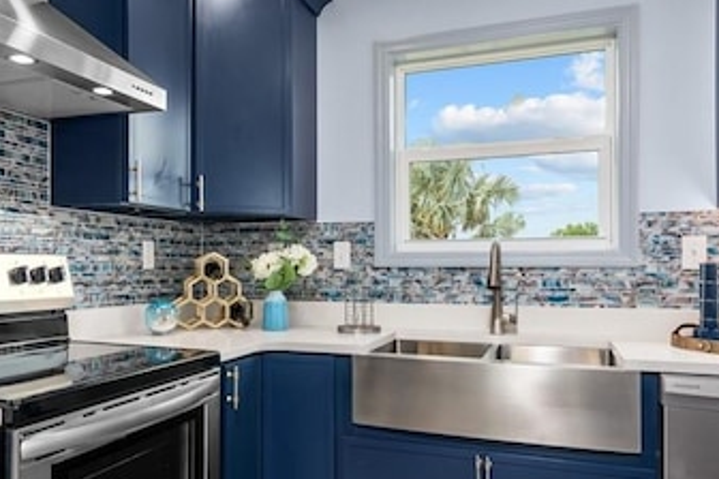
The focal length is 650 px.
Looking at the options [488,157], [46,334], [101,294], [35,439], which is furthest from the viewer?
[488,157]

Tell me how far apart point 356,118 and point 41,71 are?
1.56m

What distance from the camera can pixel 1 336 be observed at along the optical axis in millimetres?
1865

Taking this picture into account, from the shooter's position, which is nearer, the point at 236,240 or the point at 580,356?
the point at 580,356

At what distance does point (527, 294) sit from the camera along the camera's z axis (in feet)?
8.89

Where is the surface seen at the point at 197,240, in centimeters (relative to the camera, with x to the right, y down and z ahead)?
(-79, 1, 309)

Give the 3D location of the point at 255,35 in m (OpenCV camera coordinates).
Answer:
(-0.43, -0.82, 2.67)

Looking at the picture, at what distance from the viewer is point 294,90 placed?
109 inches

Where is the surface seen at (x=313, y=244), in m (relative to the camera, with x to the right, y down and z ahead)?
(-0.22, 0.03, 3.00)

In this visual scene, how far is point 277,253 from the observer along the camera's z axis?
2.73 meters

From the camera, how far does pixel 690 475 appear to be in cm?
192

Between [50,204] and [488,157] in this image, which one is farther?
[488,157]

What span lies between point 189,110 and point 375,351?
1159 millimetres

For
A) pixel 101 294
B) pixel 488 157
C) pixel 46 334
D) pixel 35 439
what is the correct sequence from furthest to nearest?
pixel 488 157
pixel 101 294
pixel 46 334
pixel 35 439

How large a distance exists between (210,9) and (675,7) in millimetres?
1759

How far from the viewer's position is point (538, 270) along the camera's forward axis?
2.71 meters

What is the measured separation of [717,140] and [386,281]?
1336 mm

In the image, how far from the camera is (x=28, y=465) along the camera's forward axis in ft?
3.91

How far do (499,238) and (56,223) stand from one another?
5.91 ft

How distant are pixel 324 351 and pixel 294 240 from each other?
865 mm

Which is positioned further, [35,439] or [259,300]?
[259,300]

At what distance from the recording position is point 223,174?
256 centimetres

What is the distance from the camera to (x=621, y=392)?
1980mm
